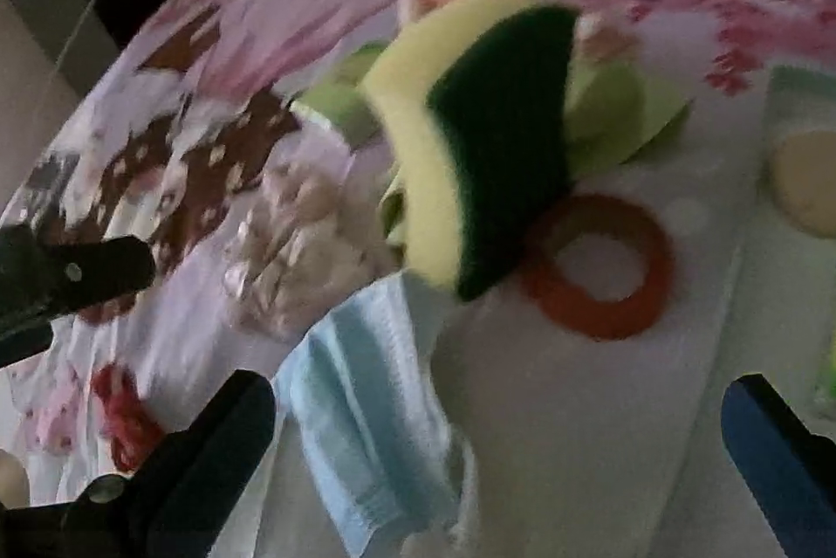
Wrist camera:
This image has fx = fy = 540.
- Compared with the right side of the image, does the left side show less or more of the tape roll?
- Less.
- If you covered the left half of this photo with your hand, would most of the tape roll still be visible?
- Yes.
- If you convert top-origin pixel y to y-up coordinates using y' = height - y, which has the smaller y', the tape roll or the sponge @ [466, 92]?
- The tape roll.
- In a top-to-bottom list of what's in the photo, would the tape roll be placed ahead of the sponge?
- No.
